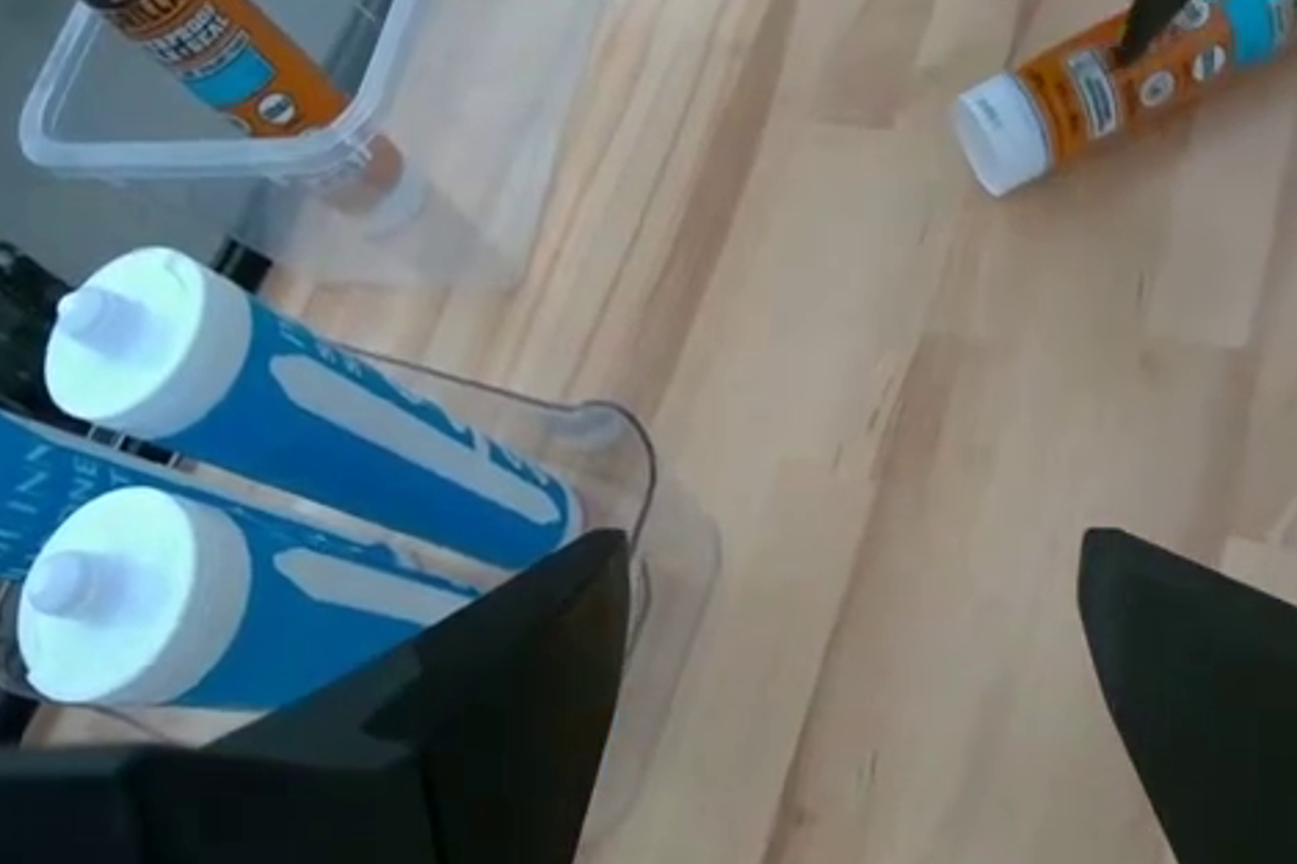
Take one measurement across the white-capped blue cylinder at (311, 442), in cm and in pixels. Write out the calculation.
True size ~ 4.4 cm
Opposite edges: (294, 492), (345, 352)
Apparent size = sqrt((345 - 294)**2 + (492 - 352)**2) = 149 px
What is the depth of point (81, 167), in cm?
36.4
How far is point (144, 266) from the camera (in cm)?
22.6
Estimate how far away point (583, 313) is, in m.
0.459
